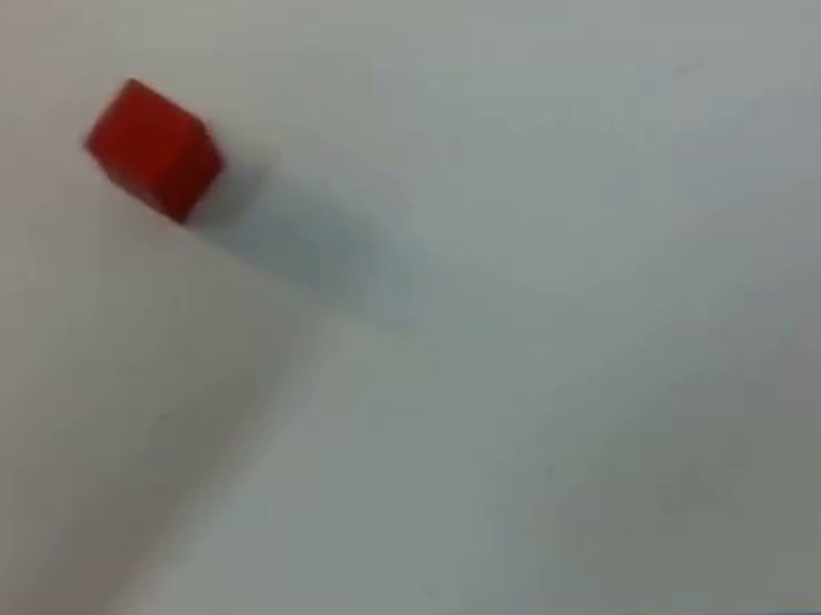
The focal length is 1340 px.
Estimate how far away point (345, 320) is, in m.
0.426
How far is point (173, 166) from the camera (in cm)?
41.7
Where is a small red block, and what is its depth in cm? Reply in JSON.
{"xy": [148, 142], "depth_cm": 41.6}
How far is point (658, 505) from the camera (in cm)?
40.2
